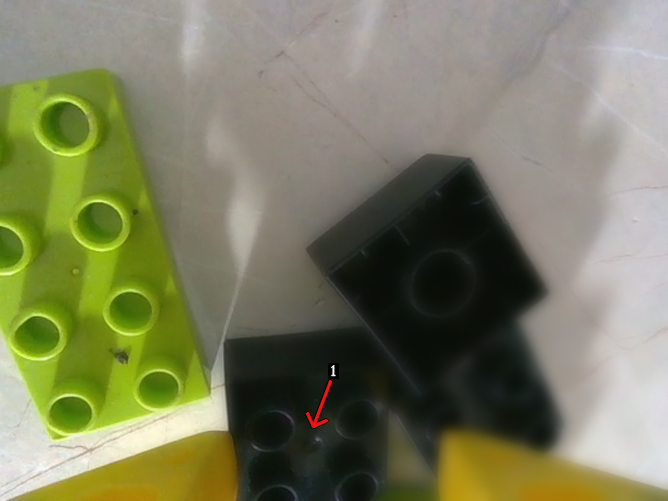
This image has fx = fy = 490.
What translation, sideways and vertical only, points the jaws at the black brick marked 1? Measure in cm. 0.4 to the left, 0.4 up
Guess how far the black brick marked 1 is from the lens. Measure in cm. 9.5
